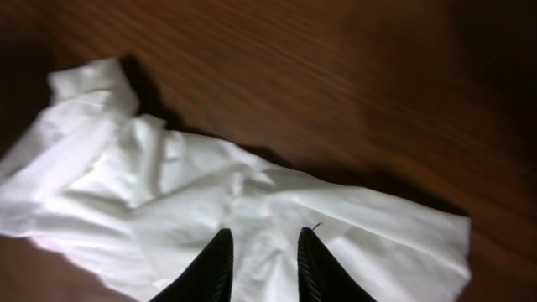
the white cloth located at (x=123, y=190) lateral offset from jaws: Left: 13.0 centimetres.
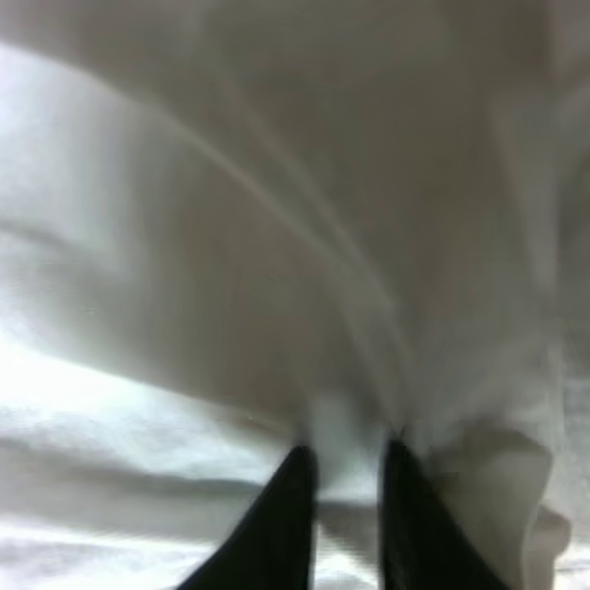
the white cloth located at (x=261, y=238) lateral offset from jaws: Left: 1.2 centimetres.
